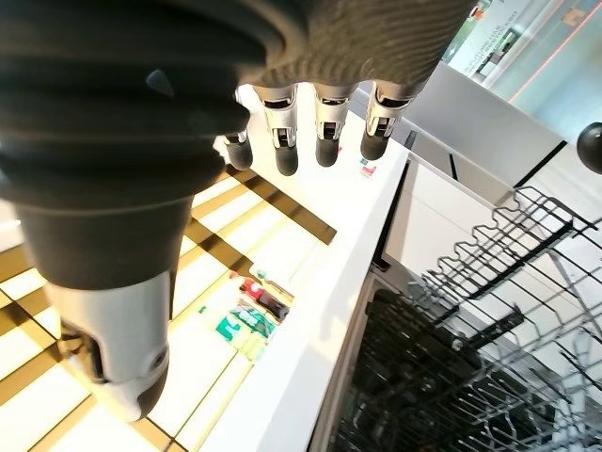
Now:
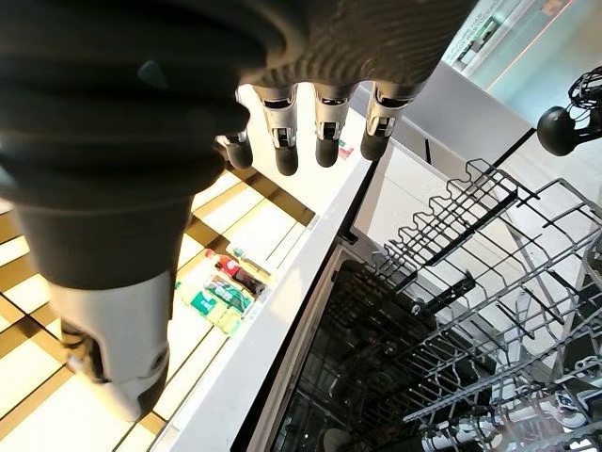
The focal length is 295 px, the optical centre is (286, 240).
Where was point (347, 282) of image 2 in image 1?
[380, 314]
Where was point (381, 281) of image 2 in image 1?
[418, 313]
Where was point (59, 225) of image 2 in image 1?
on the gripper
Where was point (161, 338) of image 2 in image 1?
on the gripper
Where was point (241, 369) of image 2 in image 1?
[285, 432]
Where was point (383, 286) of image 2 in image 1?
[420, 319]
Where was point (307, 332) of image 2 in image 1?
[346, 377]
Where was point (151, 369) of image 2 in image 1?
on the gripper
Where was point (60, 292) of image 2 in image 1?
on the gripper
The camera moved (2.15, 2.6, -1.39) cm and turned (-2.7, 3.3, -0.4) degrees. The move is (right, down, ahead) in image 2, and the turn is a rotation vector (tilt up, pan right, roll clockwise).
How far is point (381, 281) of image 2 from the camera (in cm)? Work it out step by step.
Same point in image 1: (418, 313)
Lens distortion: small
Corrected for the turn = (418, 313) rotated by (2.7, -3.3, 0.4) degrees = (396, 298)
Disparity in y = 298 - 281 = 17 px
Pixels from centre = 298 - 240 = 58 px
Depth = (focal length × move down - pixels from centre × move ahead) / disparity = (295 × 2.6 - 58 × (-1.39)) / 17 = (767 - (-80.62)) / 17 = 847.62 / 17 = 49.9 cm
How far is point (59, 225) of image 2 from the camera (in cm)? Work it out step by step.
Same point in image 1: it moves with the camera, so can't triangulate
Estimated depth ≈ 5.1 cm
